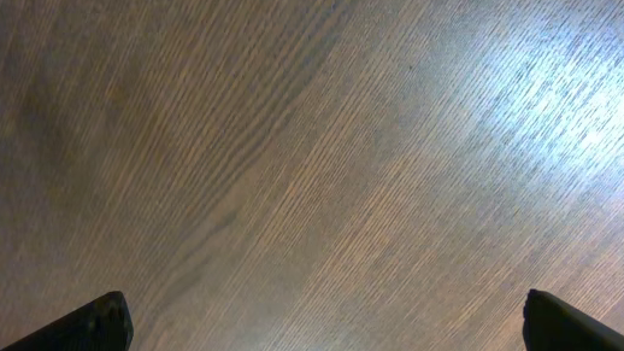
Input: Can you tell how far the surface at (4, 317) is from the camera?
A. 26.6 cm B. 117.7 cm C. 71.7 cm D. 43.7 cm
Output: A
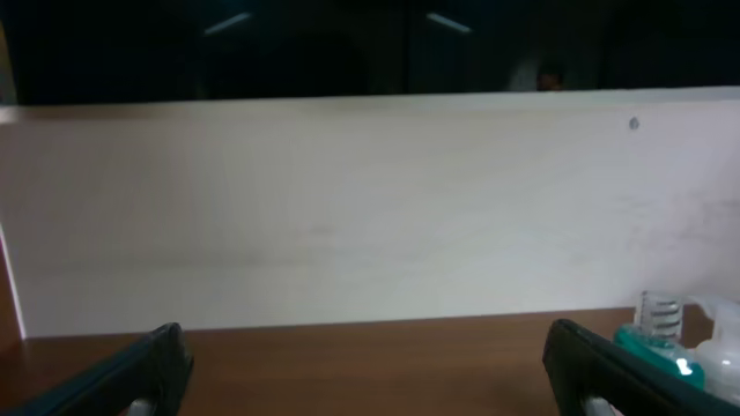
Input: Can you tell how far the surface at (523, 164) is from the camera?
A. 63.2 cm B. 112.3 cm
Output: A
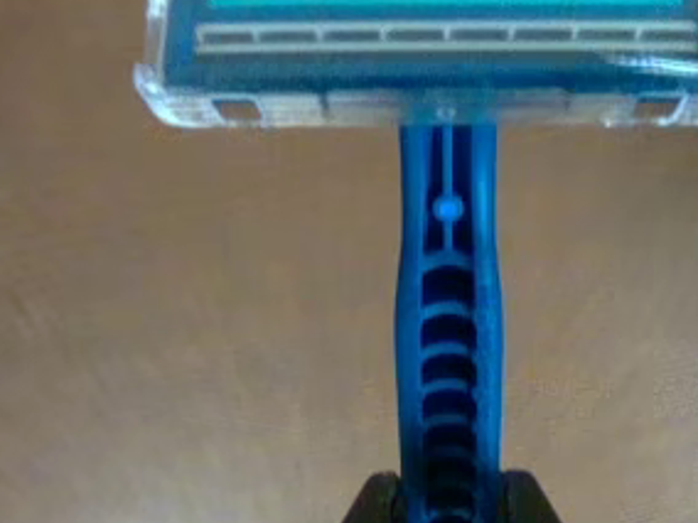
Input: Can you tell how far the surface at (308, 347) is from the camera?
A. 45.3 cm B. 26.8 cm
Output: B
